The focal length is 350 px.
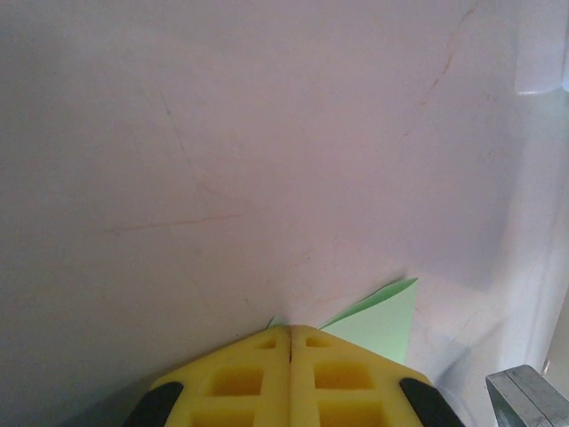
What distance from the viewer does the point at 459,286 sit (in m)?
0.178

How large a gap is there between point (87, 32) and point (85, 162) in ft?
0.058

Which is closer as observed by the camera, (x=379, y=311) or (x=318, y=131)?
(x=318, y=131)

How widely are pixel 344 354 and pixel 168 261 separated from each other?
0.041 m

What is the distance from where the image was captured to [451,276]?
0.166m

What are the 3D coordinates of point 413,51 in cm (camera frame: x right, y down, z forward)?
(3.7, -4.7, 10.0)

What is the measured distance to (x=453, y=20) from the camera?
0.365ft

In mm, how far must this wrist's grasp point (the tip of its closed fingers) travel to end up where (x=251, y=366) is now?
24

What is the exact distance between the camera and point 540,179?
242 mm

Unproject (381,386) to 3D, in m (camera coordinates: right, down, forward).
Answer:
(0.017, 0.031, 0.062)

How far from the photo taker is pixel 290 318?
9.2 cm

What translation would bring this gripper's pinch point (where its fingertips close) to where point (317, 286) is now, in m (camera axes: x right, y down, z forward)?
(0.007, -0.015, 0.003)

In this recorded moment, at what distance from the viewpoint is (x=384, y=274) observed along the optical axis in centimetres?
12.0

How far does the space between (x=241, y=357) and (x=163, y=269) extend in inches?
1.02

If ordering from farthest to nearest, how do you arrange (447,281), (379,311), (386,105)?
(447,281)
(379,311)
(386,105)

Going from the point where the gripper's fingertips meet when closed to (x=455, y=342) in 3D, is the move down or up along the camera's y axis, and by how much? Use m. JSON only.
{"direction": "down", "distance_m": 0.039}

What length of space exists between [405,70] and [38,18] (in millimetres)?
88

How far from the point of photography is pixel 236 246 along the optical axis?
0.074 m

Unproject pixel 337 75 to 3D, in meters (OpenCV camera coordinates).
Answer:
(0.012, -0.032, 0.082)

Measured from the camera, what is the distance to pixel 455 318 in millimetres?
188

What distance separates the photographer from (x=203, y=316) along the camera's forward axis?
72mm

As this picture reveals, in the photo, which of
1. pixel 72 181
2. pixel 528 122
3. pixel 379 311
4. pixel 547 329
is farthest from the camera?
pixel 547 329

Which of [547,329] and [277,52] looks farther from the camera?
[547,329]

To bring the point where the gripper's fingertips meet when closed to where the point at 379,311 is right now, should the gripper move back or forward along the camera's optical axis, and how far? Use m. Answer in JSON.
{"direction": "forward", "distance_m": 0.030}

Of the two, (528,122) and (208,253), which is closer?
(208,253)

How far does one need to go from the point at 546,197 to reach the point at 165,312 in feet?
1.006

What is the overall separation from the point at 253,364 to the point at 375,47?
0.264 feet
